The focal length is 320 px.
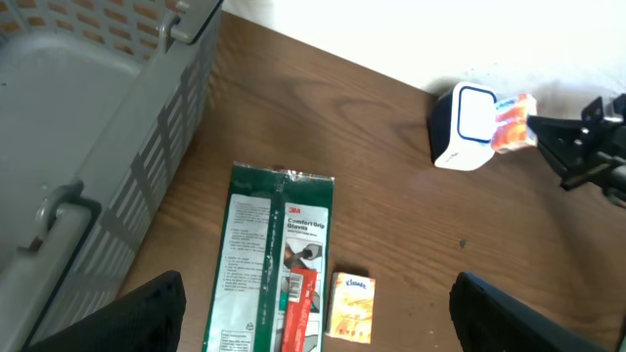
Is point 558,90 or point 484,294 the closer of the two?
point 484,294

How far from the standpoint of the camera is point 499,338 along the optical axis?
73 mm

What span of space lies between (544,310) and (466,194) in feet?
0.701

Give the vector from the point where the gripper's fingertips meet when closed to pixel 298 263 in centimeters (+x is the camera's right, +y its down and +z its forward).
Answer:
(-2.0, 7.5, 30.2)

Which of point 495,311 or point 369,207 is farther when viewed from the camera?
point 369,207

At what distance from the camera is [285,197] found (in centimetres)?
42.8

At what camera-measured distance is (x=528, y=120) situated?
0.426m

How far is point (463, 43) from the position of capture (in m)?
0.485

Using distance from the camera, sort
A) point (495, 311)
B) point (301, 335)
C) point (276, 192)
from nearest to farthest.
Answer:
point (495, 311), point (301, 335), point (276, 192)

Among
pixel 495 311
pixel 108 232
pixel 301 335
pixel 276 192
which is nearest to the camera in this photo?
pixel 495 311

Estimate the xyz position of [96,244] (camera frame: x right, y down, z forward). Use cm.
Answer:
(-13.6, 4.2, 19.6)

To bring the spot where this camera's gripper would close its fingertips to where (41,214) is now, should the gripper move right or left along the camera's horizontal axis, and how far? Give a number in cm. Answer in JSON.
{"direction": "left", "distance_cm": 14.1}

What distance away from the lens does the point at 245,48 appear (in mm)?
504

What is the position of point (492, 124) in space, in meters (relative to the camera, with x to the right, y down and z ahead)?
(0.280, -0.083, 0.500)

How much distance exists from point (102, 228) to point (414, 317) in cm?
38.8

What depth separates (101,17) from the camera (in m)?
0.369

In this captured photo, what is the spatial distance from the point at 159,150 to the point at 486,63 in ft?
1.641

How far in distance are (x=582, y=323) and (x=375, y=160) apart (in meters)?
0.426

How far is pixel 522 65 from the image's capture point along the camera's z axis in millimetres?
497

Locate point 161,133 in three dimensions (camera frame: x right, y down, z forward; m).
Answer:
(-0.119, -0.033, 0.244)

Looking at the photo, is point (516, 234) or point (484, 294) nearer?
point (484, 294)

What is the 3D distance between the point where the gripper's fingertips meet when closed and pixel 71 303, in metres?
0.189

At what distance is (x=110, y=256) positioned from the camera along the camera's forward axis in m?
0.237

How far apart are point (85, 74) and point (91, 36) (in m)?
0.049

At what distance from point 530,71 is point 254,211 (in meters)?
0.484

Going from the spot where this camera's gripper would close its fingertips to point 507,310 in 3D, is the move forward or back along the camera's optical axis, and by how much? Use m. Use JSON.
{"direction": "back", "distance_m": 0.025}

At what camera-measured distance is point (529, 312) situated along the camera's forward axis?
0.068 meters
